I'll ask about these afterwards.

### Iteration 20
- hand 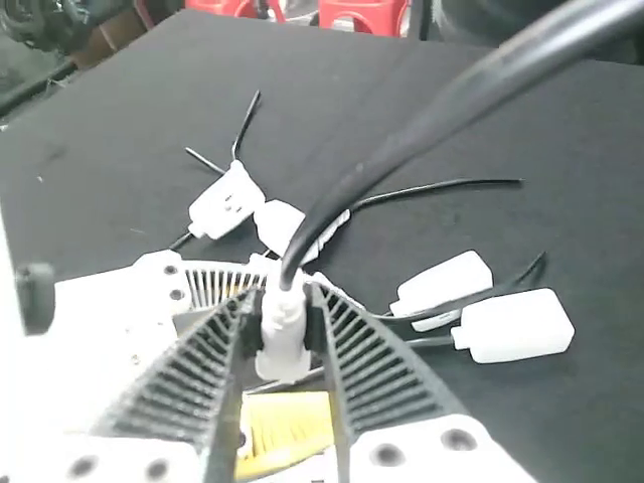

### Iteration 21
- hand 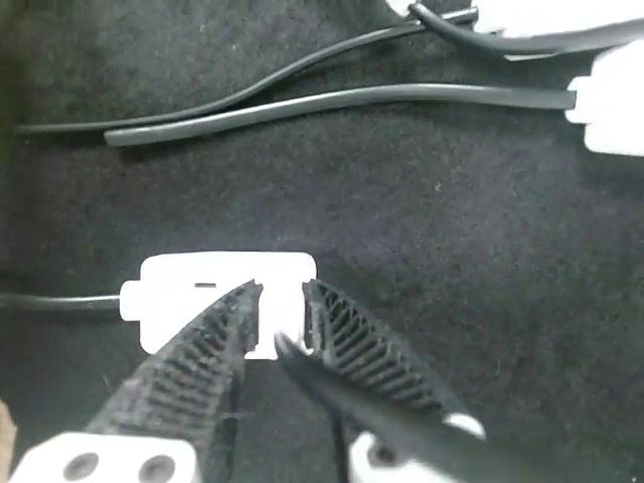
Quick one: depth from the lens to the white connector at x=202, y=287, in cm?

13.1

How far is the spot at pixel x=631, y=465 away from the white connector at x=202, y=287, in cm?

15.1

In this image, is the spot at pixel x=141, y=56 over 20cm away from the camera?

No

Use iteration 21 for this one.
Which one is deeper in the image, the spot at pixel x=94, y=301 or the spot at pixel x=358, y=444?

spot at pixel x=94, y=301

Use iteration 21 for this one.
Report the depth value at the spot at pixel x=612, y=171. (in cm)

13.1

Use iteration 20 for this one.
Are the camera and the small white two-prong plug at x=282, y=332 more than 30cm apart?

No

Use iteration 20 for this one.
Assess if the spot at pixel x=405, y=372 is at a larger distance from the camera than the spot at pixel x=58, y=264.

No

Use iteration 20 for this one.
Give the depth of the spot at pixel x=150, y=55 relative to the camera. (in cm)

63.2

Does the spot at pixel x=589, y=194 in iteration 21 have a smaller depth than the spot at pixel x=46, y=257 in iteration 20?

Yes

